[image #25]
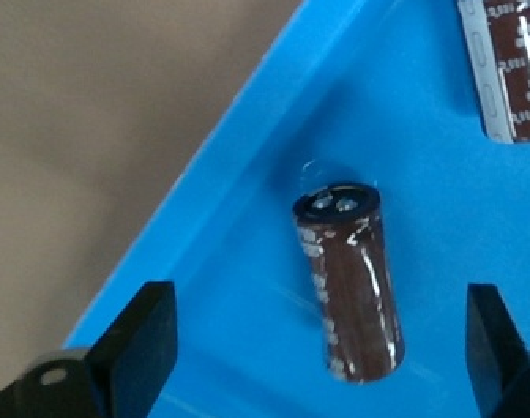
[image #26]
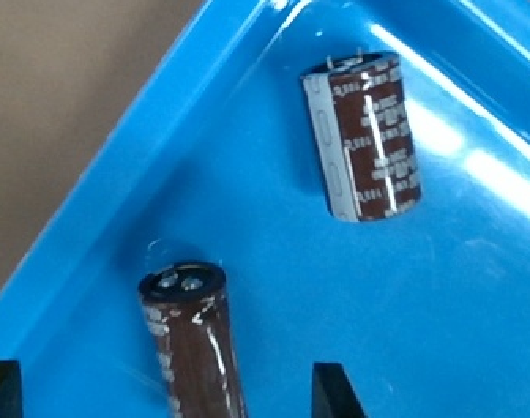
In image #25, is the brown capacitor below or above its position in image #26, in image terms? above
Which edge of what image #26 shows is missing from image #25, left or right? right
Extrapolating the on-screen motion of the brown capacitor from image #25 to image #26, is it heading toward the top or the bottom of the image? the bottom
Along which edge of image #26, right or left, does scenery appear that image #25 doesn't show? right
